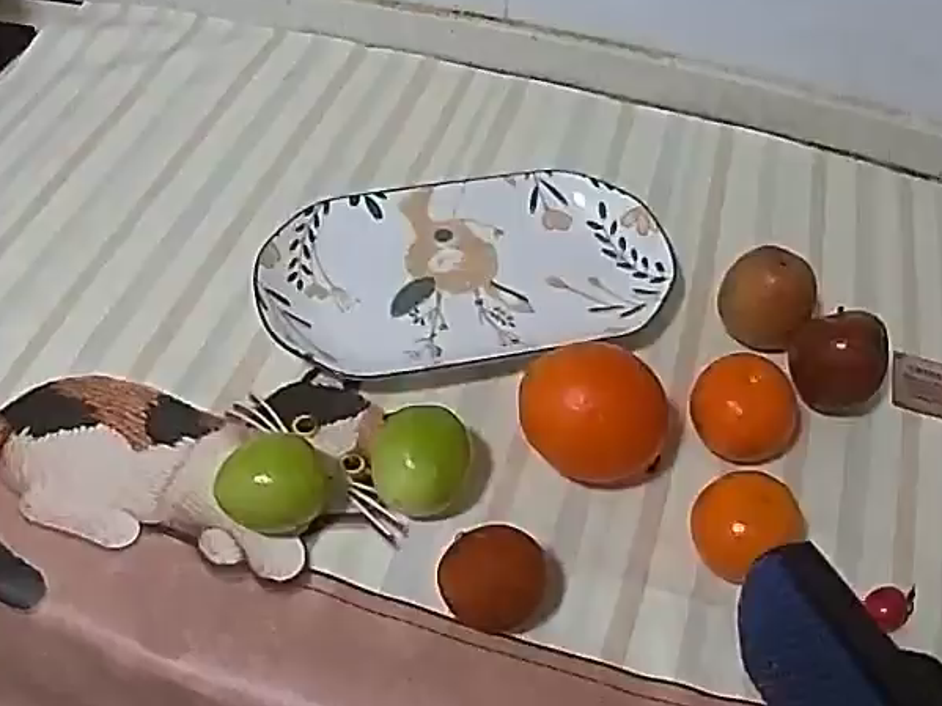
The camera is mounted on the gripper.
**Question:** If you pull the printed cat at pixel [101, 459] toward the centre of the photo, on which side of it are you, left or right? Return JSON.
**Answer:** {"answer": "right"}

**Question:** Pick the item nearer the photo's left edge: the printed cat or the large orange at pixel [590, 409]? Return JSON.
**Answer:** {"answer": "the printed cat"}

